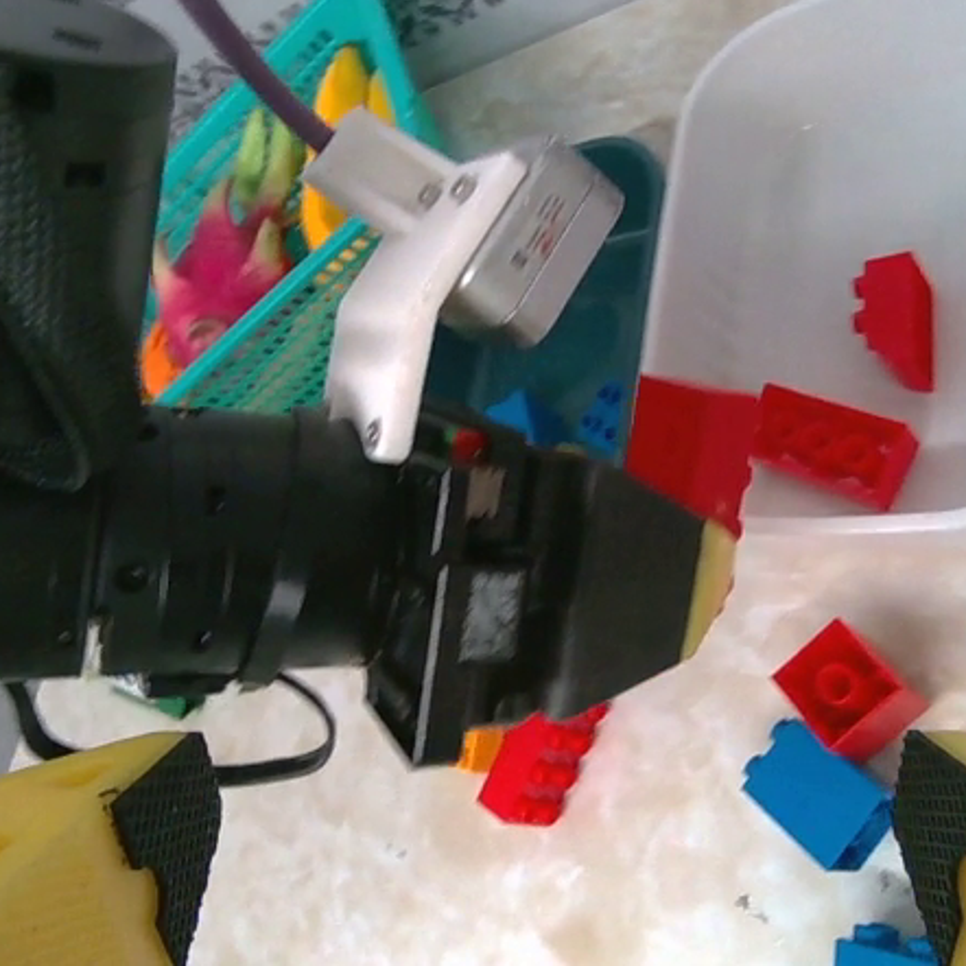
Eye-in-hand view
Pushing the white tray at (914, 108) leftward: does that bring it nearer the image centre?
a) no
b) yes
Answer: b)
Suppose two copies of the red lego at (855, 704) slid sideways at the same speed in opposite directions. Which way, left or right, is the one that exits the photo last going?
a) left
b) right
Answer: a)
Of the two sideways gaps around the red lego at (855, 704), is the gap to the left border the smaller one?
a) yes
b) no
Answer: b)
